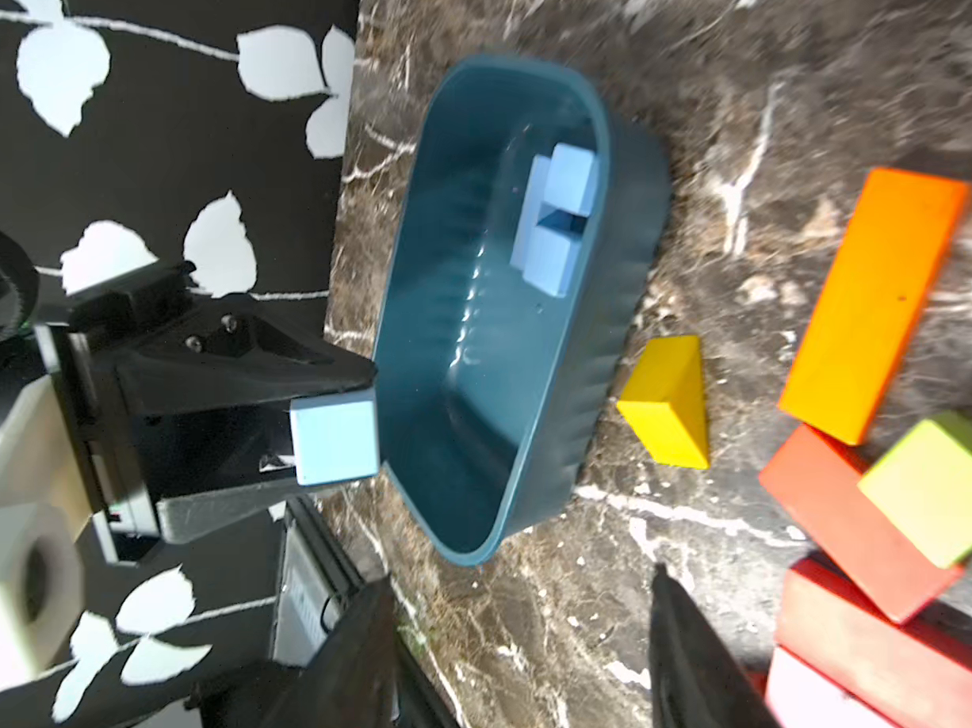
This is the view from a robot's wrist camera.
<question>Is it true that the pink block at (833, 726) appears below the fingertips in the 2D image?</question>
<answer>Yes.</answer>
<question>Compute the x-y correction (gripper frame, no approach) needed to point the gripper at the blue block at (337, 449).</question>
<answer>6.7 cm to the left / 5.0 cm down.</answer>
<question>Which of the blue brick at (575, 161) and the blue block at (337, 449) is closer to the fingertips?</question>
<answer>The blue block.</answer>
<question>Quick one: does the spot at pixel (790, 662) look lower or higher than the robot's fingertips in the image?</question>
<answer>Lower.</answer>
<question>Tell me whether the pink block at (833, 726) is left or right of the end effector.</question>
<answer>Right.</answer>
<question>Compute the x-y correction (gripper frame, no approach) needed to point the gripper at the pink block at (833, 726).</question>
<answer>11.3 cm to the right / 12.4 cm down.</answer>
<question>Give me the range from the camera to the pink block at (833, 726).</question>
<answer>18.9 cm.</answer>
